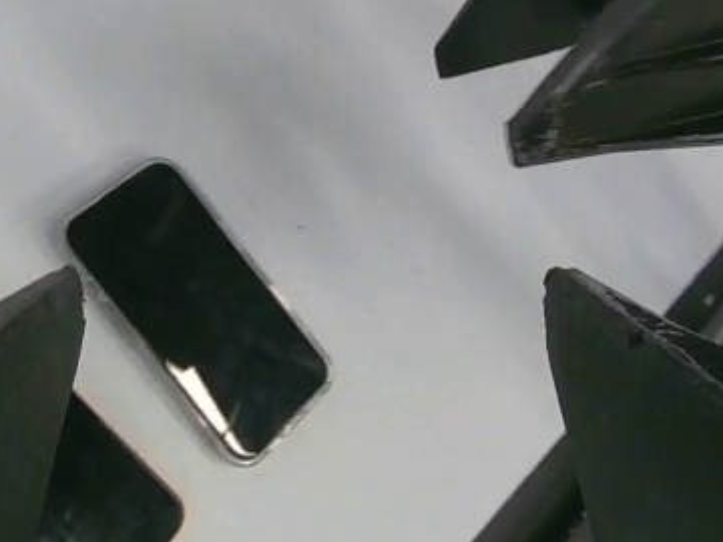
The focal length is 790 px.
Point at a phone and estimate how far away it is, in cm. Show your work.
Location: (163, 259)
Edges: (112, 191), (291, 426)
Size in pixels = √((291 − 112)² + (426 − 191)²) = 295 px
Physical size ≈ 15.0 cm
Depth = focal length × physical size / size in pixels = 790 × 15.0 / 295 = 40.2 cm
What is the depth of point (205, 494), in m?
0.373
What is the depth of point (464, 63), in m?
0.314
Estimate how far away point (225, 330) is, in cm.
39.9
